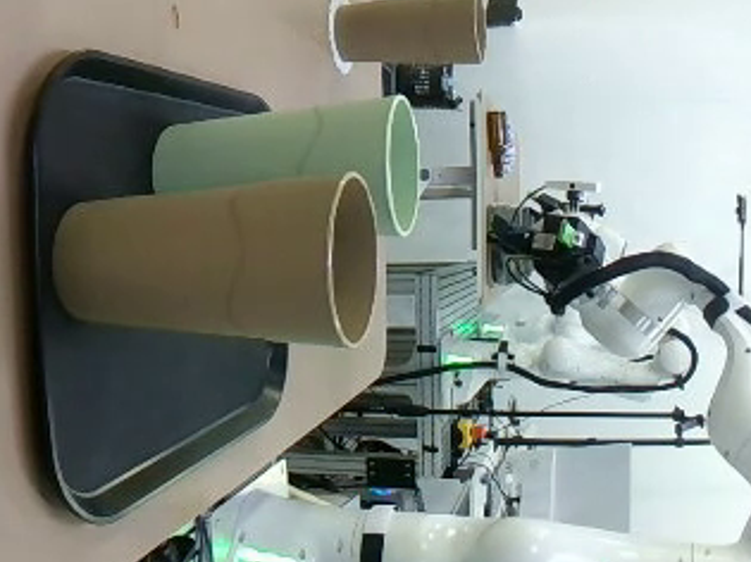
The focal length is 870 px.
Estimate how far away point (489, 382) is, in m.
2.37
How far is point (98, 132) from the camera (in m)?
0.46
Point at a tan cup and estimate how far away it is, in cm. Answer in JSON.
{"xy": [277, 258], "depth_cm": 38.1}
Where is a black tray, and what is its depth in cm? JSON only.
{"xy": [134, 401], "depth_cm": 51.1}
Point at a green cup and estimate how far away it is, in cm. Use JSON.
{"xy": [368, 139], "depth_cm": 47.6}
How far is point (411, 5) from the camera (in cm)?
89.1
